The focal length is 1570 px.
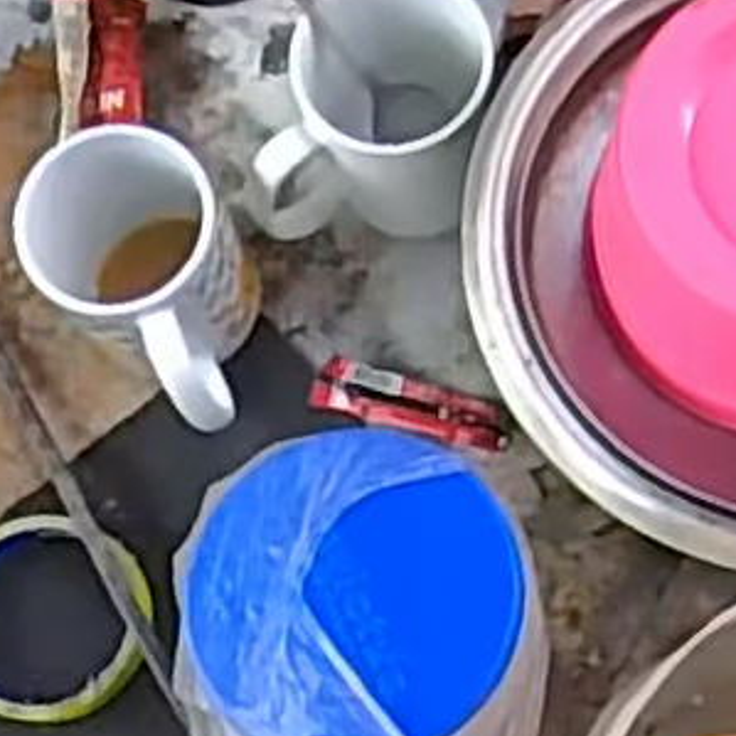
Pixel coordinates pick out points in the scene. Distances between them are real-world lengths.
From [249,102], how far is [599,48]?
0.205 meters

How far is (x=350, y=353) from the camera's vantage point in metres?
0.709

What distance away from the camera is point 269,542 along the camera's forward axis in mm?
557

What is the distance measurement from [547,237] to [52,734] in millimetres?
297

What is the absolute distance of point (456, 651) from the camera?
20.99 inches

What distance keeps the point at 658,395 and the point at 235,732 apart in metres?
0.199

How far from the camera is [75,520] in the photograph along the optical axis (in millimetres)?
684

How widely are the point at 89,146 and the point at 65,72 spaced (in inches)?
4.68

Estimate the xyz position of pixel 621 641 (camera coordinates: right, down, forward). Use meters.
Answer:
(0.107, 0.116, 0.654)

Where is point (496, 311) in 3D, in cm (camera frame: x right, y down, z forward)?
(4.8, -2.1, 58.2)

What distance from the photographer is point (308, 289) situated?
724mm

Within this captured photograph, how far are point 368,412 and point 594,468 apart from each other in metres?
0.158

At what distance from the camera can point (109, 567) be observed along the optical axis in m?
0.671

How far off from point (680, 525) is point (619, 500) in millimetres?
25

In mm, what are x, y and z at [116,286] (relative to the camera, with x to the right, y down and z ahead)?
(-98, -32, 635)

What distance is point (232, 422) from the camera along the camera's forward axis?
69.0 centimetres

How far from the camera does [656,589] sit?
65.7cm

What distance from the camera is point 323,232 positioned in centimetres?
73.1
